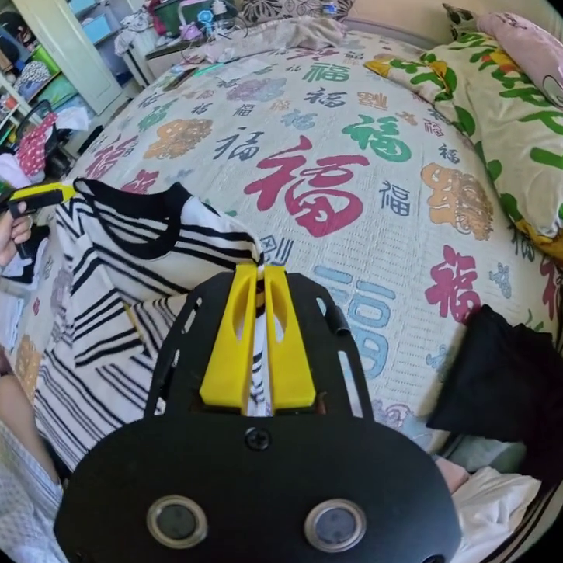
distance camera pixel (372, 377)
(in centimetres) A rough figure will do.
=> 26
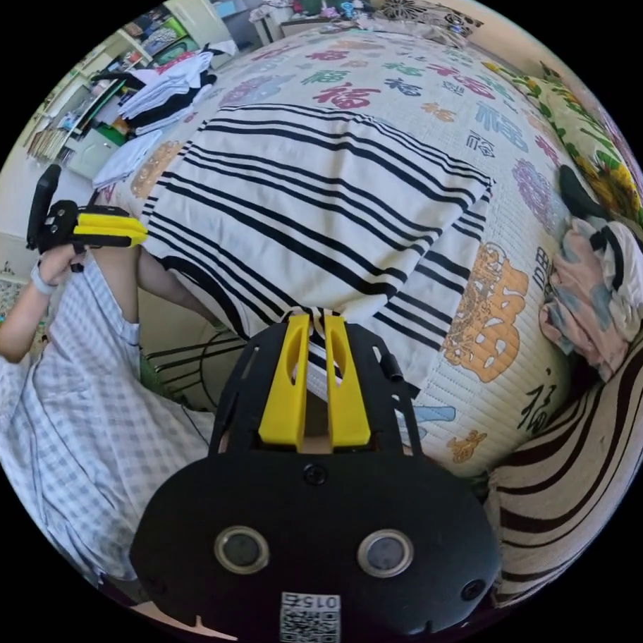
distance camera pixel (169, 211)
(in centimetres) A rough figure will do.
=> 24
